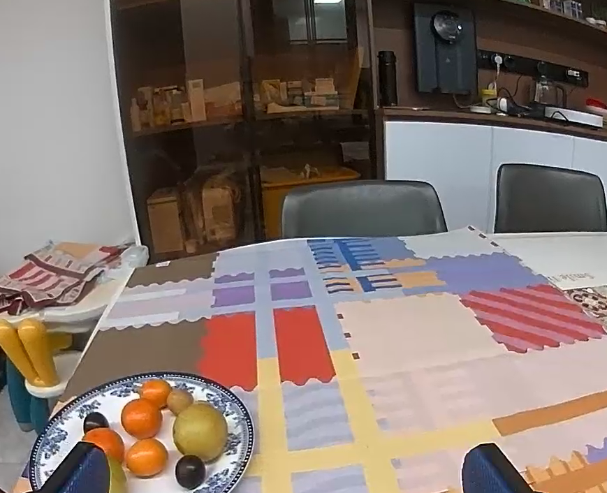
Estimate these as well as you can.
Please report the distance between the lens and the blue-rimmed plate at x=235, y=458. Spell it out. Thirty-two centimetres
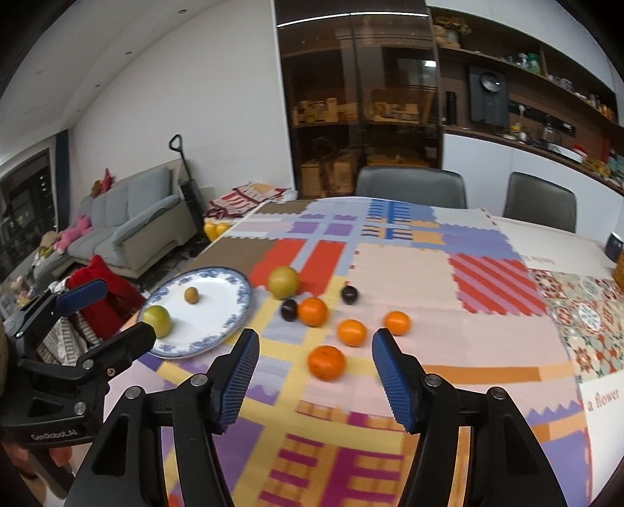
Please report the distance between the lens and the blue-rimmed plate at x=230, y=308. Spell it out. Thirty-five centimetres
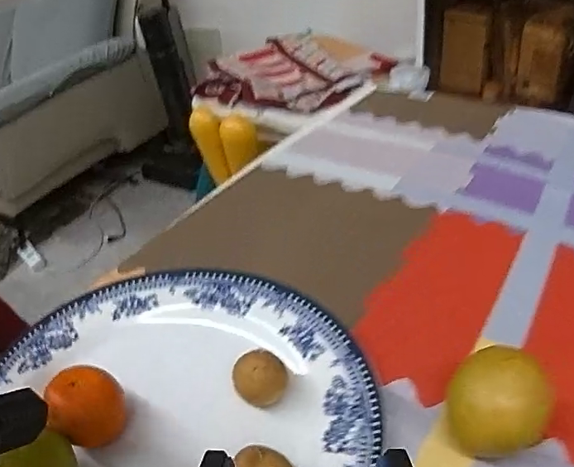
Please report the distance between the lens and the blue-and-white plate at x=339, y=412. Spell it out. Twenty-two centimetres
